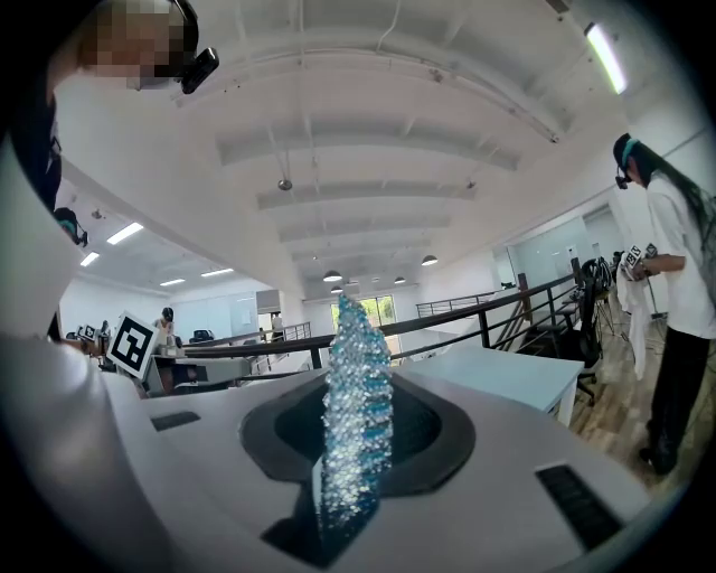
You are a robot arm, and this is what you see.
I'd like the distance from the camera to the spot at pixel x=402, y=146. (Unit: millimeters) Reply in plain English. The z-distance from the camera to the spot at pixel x=402, y=146 is 2318 millimeters.
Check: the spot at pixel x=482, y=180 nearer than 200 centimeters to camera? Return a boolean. False
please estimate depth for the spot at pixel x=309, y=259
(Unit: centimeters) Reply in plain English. The spot at pixel x=309, y=259 lies at roughly 564.8 centimeters from the camera.
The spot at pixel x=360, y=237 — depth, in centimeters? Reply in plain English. In camera coordinates, the spot at pixel x=360, y=237 has a depth of 531.1 centimeters.
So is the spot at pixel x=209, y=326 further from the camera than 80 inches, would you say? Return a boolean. True
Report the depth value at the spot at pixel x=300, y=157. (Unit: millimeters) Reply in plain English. The distance between the lens and the spot at pixel x=300, y=157 is 2339 millimeters.
